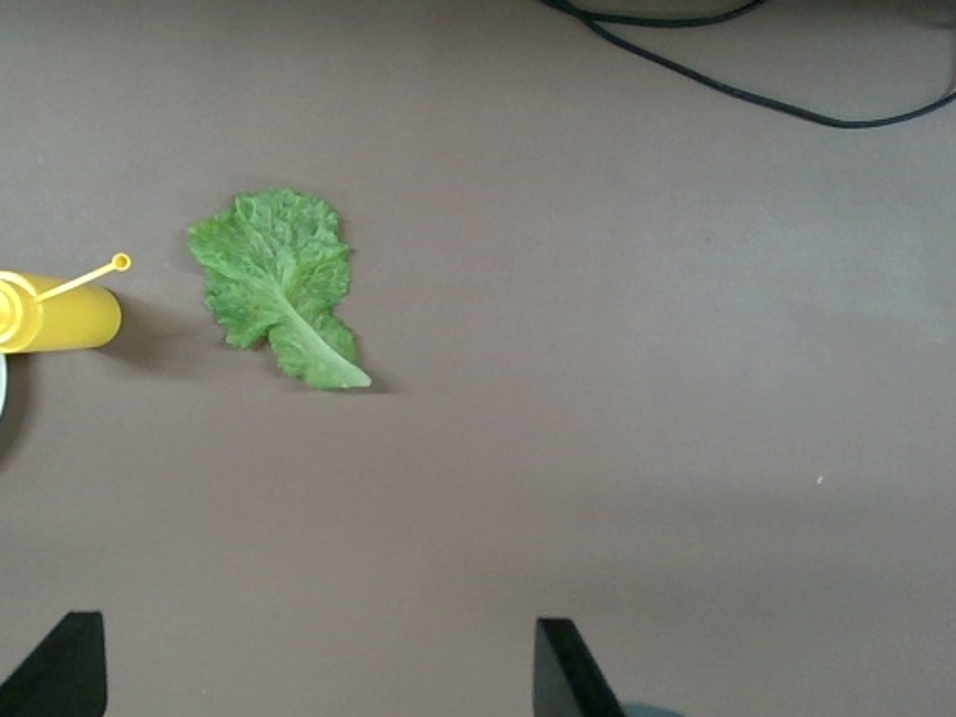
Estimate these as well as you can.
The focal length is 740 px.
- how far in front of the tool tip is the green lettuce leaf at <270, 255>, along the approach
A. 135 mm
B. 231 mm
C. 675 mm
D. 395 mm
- D
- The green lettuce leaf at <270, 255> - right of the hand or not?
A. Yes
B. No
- B
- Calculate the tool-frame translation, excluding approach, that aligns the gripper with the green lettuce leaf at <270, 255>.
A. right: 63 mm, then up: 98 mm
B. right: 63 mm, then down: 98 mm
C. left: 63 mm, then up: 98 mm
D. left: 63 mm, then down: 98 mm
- C
